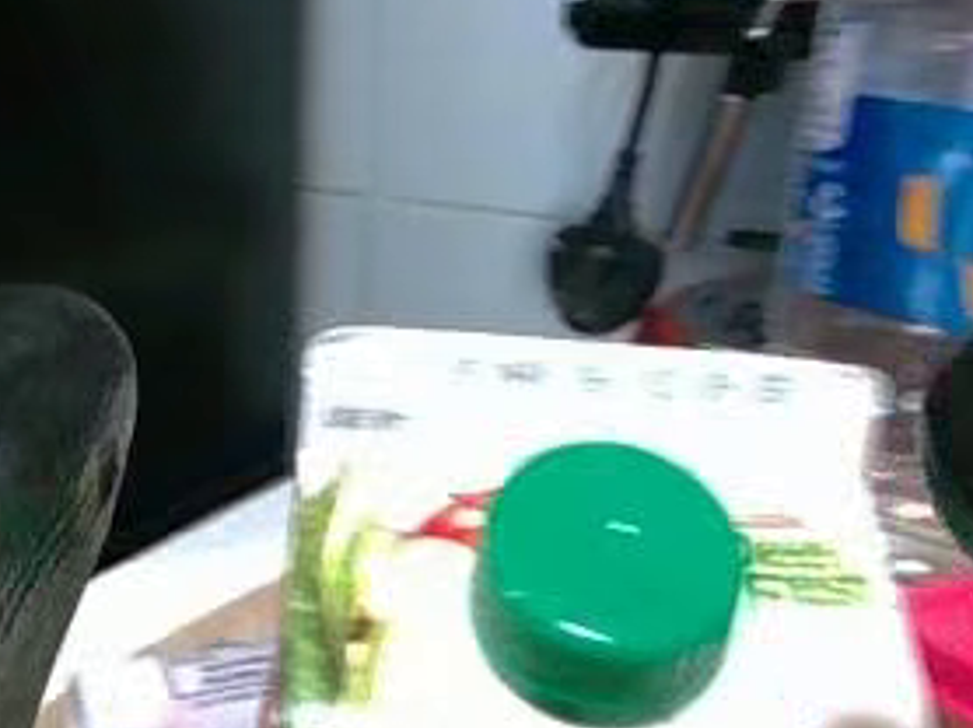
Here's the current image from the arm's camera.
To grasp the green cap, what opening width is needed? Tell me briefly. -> I'd estimate 0.026 m.
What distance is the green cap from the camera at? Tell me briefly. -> Roughly 0.139 m from the viewpoint.
